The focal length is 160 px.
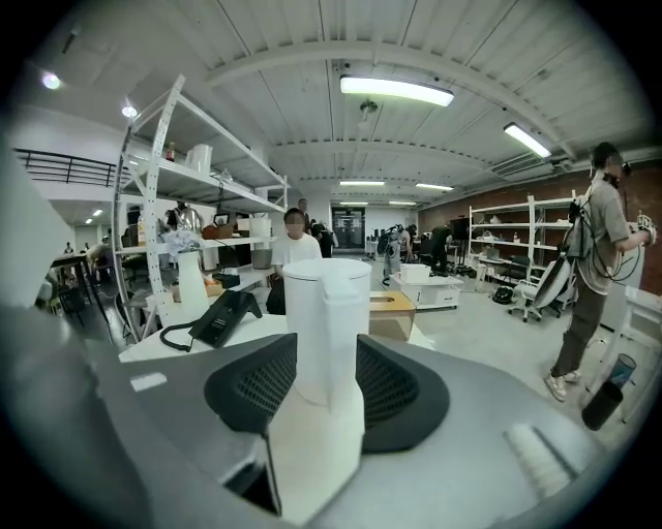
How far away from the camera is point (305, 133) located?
93.18 inches

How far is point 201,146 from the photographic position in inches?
30.15

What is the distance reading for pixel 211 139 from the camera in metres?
0.91

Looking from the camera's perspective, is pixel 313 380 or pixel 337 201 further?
pixel 337 201

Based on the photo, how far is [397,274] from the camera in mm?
2171

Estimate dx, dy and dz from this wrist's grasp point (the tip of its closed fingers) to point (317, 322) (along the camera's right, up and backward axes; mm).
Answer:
(-7, -26, -77)

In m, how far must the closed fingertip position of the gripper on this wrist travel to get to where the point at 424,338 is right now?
0.40

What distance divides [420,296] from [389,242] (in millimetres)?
1441

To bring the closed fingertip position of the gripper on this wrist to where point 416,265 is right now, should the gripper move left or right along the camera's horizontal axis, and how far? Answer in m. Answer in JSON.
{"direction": "right", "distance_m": 1.145}

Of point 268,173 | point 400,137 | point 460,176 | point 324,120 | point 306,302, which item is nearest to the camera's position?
point 306,302

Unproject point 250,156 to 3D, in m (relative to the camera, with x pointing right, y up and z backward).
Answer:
(-0.770, 1.012, -1.298)

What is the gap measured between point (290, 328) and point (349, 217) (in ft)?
16.91

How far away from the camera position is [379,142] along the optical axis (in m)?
2.56

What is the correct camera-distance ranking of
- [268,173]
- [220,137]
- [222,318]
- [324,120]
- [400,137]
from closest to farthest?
[222,318] → [220,137] → [268,173] → [324,120] → [400,137]

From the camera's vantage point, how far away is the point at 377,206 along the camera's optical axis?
489.3 centimetres

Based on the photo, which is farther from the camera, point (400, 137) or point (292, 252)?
point (400, 137)

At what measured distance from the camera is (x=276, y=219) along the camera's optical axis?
487.2cm

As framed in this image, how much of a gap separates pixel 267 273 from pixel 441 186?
4.83 meters

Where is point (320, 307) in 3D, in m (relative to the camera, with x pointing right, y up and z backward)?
(-0.010, -0.057, -0.178)

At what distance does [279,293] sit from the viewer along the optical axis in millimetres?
1281

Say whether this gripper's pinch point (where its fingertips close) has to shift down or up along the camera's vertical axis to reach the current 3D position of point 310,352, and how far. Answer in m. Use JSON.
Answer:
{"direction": "down", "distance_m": 0.076}

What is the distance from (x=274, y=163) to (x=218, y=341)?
13.824 ft

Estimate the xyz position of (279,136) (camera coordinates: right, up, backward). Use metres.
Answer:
(-0.899, 2.244, -2.390)

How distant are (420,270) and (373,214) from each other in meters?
3.57

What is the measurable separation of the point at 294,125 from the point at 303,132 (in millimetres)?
257

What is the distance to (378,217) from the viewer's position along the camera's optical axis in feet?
16.19

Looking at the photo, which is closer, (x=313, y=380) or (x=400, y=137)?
(x=313, y=380)
